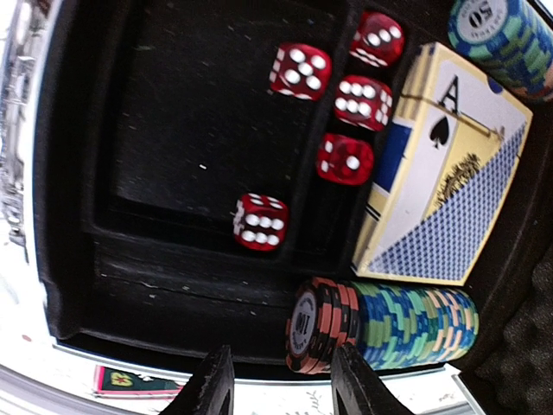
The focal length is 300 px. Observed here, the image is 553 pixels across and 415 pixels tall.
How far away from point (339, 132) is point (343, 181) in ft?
0.06

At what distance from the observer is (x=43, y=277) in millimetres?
71

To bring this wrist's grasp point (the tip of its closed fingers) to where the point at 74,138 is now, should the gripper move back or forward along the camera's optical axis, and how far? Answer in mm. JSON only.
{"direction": "back", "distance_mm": 21}

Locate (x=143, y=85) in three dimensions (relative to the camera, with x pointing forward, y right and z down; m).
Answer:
(0.090, -0.047, -0.042)

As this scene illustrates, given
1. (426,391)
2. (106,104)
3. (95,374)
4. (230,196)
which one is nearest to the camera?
(106,104)

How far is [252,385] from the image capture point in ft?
0.35

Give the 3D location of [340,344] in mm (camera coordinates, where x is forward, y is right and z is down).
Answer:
(89, 21, 46)

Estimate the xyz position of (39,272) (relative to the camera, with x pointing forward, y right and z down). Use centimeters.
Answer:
(7.1, -7.6, 2.1)

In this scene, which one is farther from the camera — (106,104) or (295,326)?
(295,326)

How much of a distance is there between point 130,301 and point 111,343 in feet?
0.07

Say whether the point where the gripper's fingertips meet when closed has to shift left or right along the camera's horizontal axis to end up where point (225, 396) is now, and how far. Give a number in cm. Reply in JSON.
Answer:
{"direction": "left", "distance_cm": 1.9}

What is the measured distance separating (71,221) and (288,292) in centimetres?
9.3

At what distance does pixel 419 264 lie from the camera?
0.11 meters

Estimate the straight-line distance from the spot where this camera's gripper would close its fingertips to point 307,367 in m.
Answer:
0.01

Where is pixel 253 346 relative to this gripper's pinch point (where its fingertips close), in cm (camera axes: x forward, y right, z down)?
(2.2, -1.2, 0.7)

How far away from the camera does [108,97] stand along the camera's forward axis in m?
0.08

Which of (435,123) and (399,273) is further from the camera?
(399,273)

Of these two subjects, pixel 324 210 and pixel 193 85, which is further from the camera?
pixel 324 210

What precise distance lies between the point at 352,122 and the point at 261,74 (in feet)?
0.12

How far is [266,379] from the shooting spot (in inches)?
4.23

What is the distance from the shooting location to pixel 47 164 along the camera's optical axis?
0.06 metres

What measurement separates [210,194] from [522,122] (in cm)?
13.6

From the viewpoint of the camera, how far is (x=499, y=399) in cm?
10.2

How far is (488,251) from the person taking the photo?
0.383 ft

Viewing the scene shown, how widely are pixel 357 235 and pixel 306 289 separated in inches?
1.14

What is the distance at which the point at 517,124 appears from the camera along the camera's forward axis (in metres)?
0.09

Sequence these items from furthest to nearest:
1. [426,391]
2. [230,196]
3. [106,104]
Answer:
[426,391] > [230,196] > [106,104]
